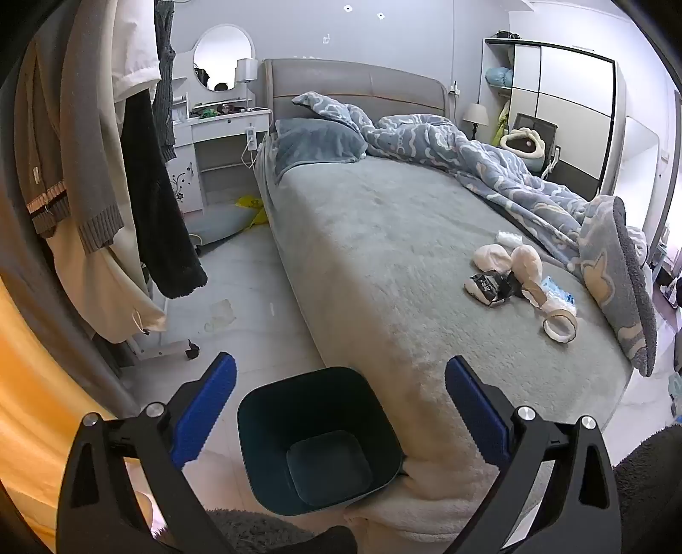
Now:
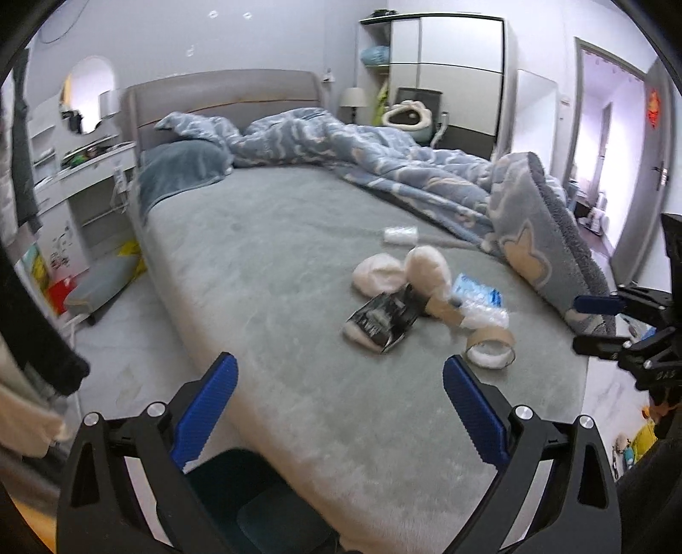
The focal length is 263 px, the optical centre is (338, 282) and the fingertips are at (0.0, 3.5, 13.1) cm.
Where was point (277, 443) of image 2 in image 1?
[400, 352]
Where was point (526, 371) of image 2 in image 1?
[581, 354]
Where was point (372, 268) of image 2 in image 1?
[490, 251]
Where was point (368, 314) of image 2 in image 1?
[484, 277]
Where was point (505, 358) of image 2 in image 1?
[568, 337]
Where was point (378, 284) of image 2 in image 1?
[492, 263]
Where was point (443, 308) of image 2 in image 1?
[534, 288]
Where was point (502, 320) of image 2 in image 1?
[572, 311]
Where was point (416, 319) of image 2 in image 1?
[512, 295]
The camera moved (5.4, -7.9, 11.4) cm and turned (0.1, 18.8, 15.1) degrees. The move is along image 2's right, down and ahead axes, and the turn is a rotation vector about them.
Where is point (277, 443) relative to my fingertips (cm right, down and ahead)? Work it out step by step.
Match in image 1: (400, 352)
Lens distortion: too large to triangulate
Depth ≈ 22.0 cm
Right of the camera ≈ -6.1 cm
Down from the camera ≈ 16.1 cm
From the fingertips = (right, down, depth) - fingertips = (-6.1, 16.1, 22.0) - (0.0, 3.5, 13.1) = (-6.1, 12.6, 8.9) cm
Between the fingers? no
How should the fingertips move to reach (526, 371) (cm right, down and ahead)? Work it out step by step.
Match in image 1: (581, 354)
Lens distortion: too large to triangulate
Depth ≈ 23.1 cm
Right of the camera ≈ 21.5 cm
Down from the camera ≈ 10.3 cm
From the fingertips = (right, down, depth) - fingertips = (21.5, 10.3, 23.1) - (0.0, 3.5, 13.1) = (21.5, 6.8, 10.0) cm
Between the fingers? no
